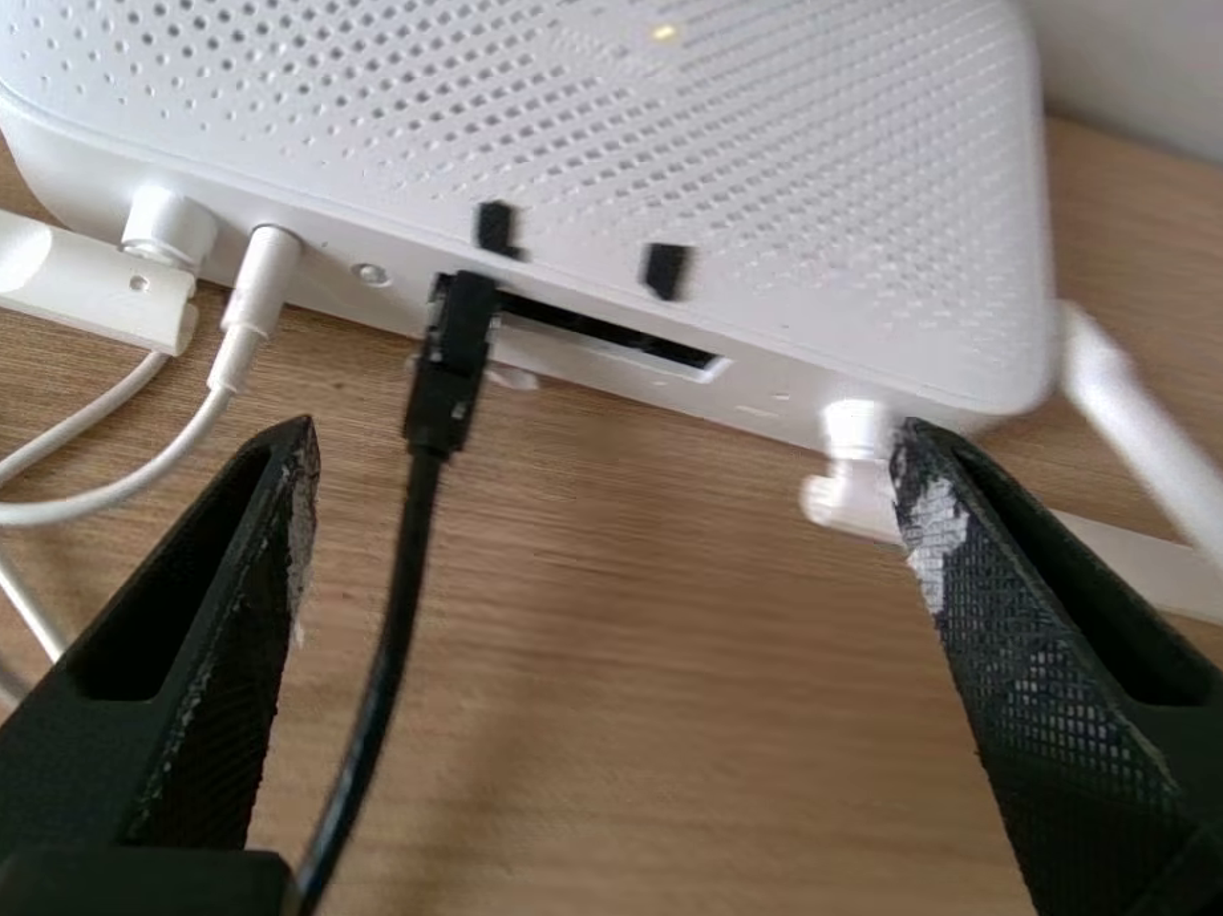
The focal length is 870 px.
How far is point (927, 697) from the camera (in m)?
0.175
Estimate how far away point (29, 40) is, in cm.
12.4
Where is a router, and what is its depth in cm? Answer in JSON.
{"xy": [725, 169], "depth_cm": 15.1}
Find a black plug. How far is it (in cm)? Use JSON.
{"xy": [465, 295], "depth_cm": 13.6}
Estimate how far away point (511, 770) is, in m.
0.147
